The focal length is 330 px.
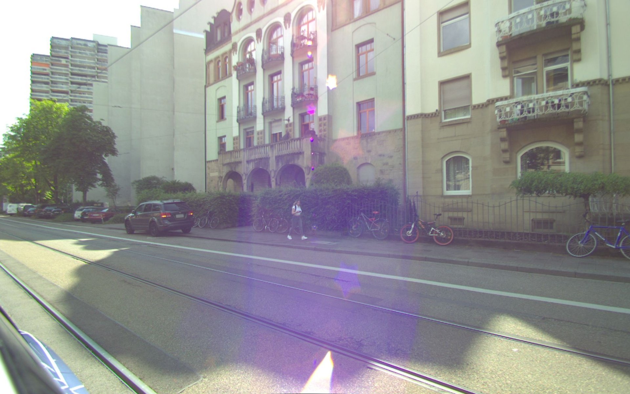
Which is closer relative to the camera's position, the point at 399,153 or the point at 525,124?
the point at 525,124

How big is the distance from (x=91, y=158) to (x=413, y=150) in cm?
3467

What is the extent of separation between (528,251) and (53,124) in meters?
54.0

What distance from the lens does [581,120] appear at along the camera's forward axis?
39.3 feet

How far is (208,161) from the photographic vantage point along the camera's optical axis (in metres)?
30.5

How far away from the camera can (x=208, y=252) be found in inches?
413

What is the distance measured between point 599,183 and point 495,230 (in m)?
4.12

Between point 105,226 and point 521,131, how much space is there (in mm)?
28373

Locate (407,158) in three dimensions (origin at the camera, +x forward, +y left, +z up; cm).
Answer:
(1736, -516, 191)

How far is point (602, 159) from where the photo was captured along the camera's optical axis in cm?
1222

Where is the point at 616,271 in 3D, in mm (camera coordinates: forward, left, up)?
(6562, -6146, -1464)

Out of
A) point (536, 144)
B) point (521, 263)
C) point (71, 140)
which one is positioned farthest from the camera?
point (71, 140)

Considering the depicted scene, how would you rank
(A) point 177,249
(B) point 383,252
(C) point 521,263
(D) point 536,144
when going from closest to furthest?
(C) point 521,263
(B) point 383,252
(A) point 177,249
(D) point 536,144

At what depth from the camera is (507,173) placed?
14.3m

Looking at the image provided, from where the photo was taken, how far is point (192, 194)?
69.4 ft

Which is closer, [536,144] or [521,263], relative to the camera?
[521,263]

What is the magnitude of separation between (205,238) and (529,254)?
40.1 ft

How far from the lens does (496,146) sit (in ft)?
47.7

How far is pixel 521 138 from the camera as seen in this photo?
1395cm

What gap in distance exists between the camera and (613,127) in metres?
12.3

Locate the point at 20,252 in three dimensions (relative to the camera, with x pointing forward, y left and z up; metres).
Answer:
(10.85, 9.60, -1.84)

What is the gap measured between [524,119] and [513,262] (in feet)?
26.2

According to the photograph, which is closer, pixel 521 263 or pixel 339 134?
pixel 521 263
